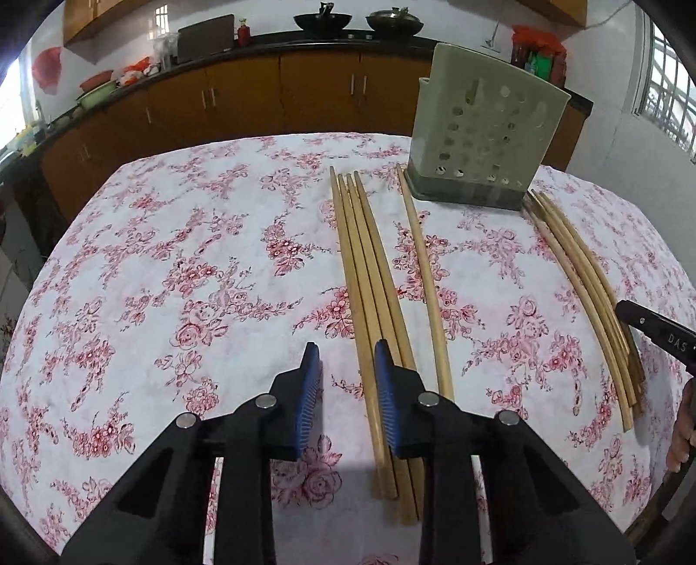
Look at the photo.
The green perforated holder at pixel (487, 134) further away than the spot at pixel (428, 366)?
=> yes
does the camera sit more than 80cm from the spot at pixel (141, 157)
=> yes
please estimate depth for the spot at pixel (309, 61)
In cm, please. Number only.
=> 93
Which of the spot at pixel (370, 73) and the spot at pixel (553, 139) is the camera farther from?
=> spot at pixel (553, 139)
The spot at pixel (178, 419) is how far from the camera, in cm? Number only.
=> 6
